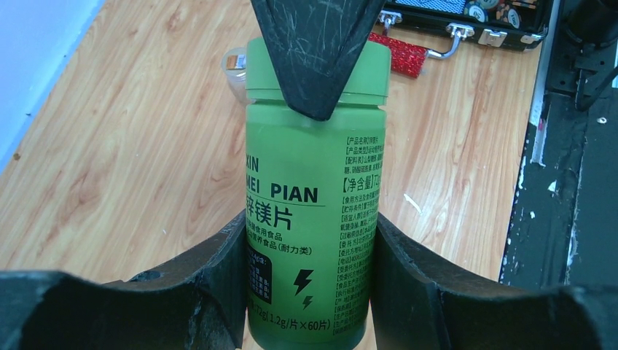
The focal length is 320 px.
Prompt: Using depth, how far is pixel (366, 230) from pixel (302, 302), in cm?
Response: 3.2 centimetres

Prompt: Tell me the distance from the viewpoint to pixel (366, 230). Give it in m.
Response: I'd say 0.106 metres.

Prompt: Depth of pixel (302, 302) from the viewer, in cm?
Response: Estimated at 10.3 centimetres.

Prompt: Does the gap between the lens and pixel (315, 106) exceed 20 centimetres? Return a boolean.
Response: false

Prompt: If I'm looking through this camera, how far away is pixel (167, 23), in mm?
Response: It's roughly 521 millimetres from the lens.

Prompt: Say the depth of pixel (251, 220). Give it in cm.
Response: It's 10.7 centimetres away.

